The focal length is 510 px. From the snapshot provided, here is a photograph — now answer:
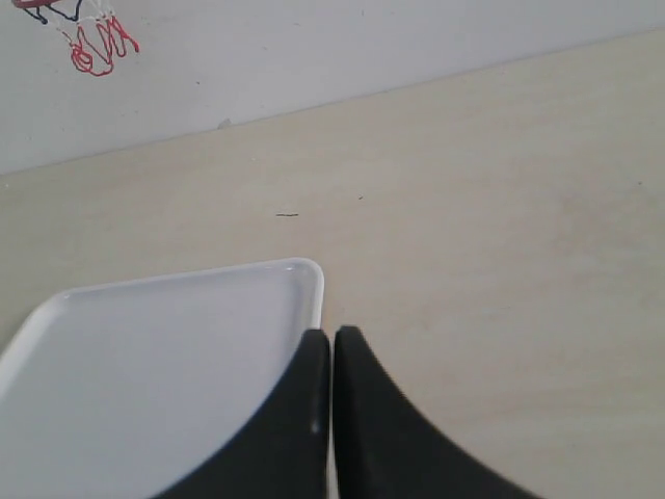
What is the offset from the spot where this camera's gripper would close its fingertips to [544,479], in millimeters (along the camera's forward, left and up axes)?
(129, -104, -89)

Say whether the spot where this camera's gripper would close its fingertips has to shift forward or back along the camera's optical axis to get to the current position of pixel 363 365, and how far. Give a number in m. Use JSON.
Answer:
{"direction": "back", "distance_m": 0.023}

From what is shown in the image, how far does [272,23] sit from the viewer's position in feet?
2.01

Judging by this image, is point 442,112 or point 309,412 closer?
point 309,412

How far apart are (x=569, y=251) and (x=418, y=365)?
0.14 m

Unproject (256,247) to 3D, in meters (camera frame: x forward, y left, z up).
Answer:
(0.455, 0.067, -0.017)

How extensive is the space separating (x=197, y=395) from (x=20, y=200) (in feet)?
1.53

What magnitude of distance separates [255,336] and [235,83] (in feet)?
1.30

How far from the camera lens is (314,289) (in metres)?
0.39

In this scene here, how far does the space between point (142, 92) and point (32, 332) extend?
350mm

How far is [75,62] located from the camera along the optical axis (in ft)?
2.08

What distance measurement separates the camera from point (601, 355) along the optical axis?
295mm

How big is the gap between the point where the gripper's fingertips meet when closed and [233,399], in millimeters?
232

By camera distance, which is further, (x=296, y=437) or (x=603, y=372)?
(x=603, y=372)

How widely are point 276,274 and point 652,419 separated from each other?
26.5cm

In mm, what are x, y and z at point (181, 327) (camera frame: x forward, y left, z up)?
(394, 115, -76)

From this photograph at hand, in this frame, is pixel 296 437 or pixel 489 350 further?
pixel 489 350

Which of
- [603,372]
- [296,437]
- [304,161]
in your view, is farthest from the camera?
[304,161]

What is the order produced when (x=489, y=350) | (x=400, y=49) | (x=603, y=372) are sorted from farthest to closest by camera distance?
1. (x=400, y=49)
2. (x=489, y=350)
3. (x=603, y=372)

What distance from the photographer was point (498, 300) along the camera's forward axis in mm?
343

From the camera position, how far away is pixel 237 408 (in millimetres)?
323

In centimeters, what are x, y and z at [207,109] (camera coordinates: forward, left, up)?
(67.8, 16.3, 15.7)

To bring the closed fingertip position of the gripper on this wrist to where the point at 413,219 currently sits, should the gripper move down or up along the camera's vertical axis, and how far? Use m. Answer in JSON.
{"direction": "up", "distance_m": 0.039}

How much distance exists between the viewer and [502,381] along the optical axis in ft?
0.97

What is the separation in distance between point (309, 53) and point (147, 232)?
0.963 ft

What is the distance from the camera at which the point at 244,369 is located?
34.7 cm

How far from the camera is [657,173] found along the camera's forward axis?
1.342 feet
